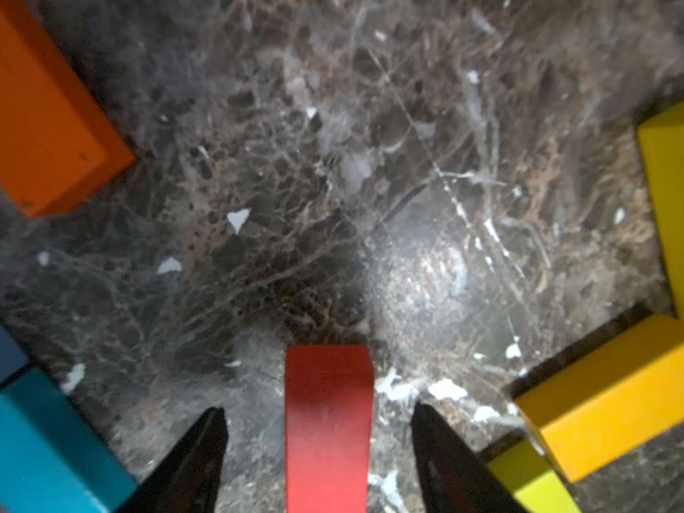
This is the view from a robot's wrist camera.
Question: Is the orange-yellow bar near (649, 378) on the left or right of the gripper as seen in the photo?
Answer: right

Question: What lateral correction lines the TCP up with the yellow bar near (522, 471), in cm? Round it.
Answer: right 8

